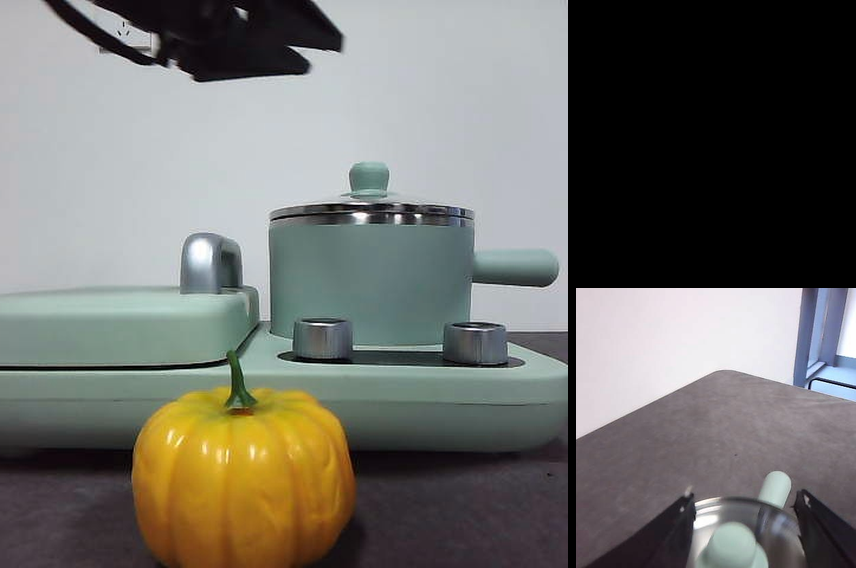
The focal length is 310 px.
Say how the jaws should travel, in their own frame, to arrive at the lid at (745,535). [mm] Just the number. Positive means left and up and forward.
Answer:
2, -67, 60
